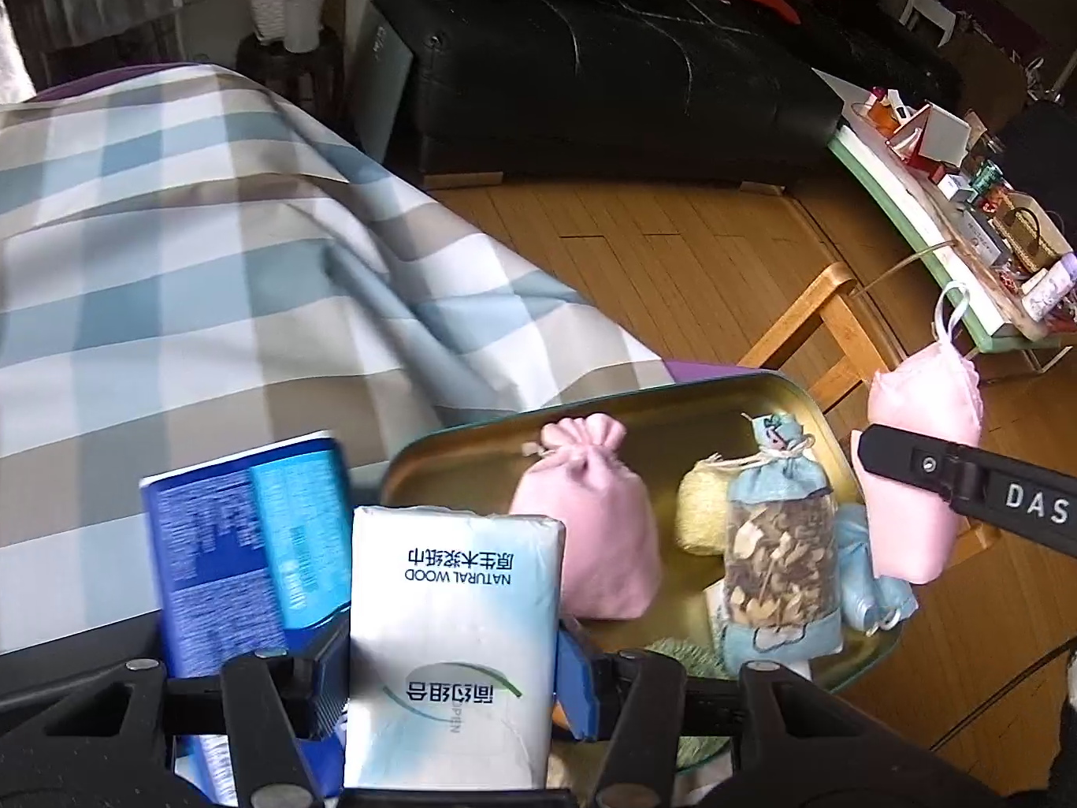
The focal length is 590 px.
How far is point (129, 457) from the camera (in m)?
0.30
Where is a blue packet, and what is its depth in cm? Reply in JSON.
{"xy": [252, 552], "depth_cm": 23.3}
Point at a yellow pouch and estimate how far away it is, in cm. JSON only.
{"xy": [701, 508], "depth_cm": 29.5}
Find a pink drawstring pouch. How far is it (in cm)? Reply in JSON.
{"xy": [591, 520], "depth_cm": 26.6}
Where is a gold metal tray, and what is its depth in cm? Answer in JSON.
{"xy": [453, 449], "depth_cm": 31.1}
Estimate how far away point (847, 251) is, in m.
1.14
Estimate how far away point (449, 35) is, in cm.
68.2
